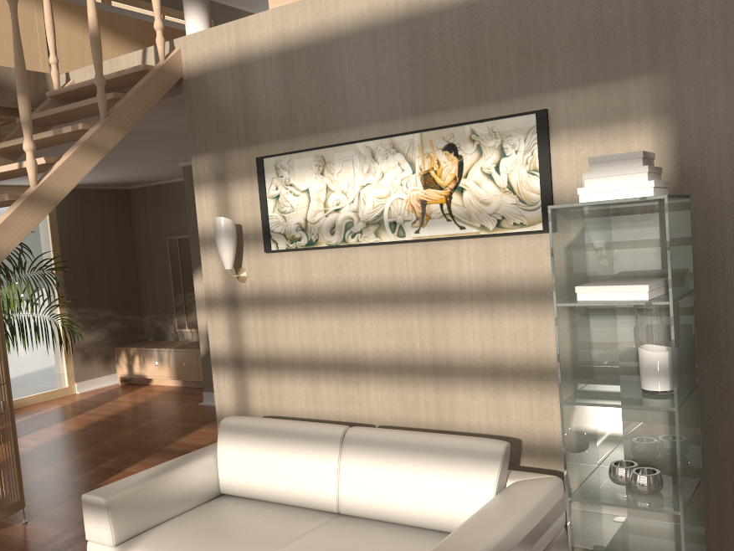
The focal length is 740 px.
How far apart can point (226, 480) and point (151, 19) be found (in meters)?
4.66

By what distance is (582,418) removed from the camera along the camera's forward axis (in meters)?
2.58

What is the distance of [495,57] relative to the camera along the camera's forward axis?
3085 mm

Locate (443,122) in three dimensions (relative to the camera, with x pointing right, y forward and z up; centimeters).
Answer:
(33, 324, 66)

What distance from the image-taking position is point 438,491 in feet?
9.33

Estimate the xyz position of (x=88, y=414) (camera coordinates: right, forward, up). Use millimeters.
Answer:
(-2793, 7376, -1388)

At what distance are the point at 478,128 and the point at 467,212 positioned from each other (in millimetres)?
352

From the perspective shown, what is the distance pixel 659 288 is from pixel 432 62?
4.78 feet

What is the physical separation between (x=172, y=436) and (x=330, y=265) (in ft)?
10.7

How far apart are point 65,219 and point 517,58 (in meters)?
6.87

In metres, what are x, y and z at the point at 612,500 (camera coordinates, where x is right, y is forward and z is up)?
(0.79, 2.37, -0.72)

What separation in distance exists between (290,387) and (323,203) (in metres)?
0.98

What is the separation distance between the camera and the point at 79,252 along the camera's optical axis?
868 cm

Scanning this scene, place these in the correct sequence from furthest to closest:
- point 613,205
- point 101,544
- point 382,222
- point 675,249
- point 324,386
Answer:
point 324,386, point 382,222, point 101,544, point 613,205, point 675,249

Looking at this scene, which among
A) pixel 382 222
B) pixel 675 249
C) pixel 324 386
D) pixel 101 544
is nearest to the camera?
pixel 675 249

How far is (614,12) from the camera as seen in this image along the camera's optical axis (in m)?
2.82

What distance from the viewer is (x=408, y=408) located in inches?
136

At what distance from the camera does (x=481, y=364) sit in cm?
324

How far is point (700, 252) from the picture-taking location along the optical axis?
2.73 metres

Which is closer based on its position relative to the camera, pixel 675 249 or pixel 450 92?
pixel 675 249

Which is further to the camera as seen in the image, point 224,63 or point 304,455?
point 224,63

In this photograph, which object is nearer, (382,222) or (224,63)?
(382,222)

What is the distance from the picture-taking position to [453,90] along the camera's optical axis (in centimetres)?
320
